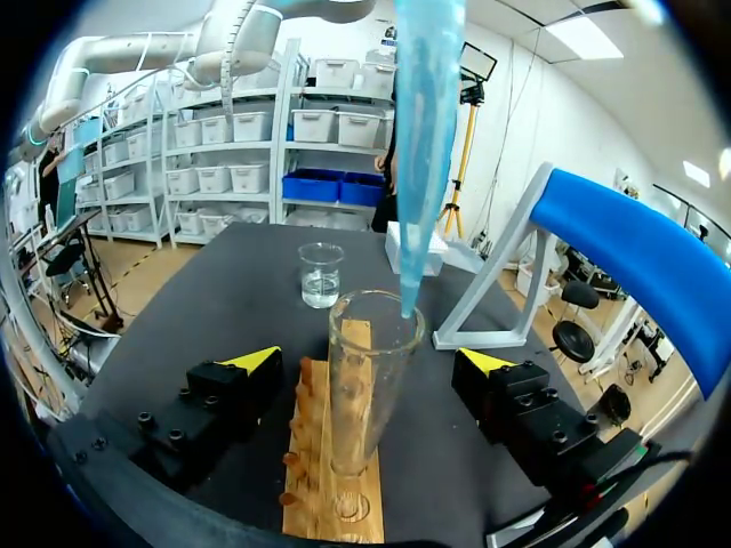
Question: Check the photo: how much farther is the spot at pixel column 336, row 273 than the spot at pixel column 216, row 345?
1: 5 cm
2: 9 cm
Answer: 2: 9 cm

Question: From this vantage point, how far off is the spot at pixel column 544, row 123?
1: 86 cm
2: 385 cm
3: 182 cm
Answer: 3: 182 cm

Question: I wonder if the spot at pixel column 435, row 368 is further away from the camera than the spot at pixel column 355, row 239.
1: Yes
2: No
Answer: 2: No

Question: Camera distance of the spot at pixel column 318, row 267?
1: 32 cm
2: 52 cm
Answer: 1: 32 cm

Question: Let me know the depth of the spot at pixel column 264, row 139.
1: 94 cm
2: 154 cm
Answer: 2: 154 cm

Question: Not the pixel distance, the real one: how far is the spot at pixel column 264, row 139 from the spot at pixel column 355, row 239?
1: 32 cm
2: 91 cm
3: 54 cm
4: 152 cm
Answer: 4: 152 cm

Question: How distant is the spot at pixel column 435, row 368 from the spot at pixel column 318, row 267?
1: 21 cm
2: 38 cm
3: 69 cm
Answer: 1: 21 cm

